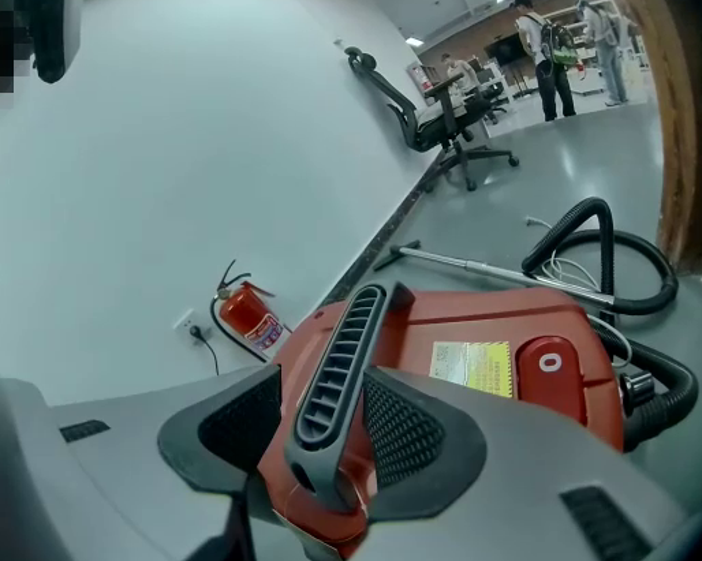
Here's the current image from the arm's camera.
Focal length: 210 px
distance pixel (186, 303) to the metal wand at pixel (481, 269): 940 mm
shallower of pixel (310, 130) and pixel (193, 354): Pixel (193, 354)
the metal wand at pixel (481, 269) camera range: 609 mm
pixel (280, 288) camera depth: 765 mm
depth at pixel (268, 378): 80 mm
deeper object, pixel (249, 262) vs pixel (186, 303): Pixel (249, 262)
range to pixel (363, 176): 1071 mm
